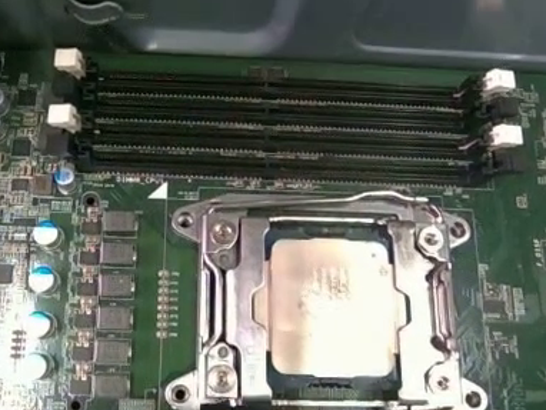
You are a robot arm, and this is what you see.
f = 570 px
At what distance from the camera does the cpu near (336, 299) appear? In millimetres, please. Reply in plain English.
Maybe 185 millimeters.
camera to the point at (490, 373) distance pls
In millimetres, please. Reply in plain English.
Around 196 millimeters.
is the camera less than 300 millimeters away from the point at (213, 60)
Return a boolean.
True
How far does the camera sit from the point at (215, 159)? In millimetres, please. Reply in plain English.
About 197 millimeters from the camera.
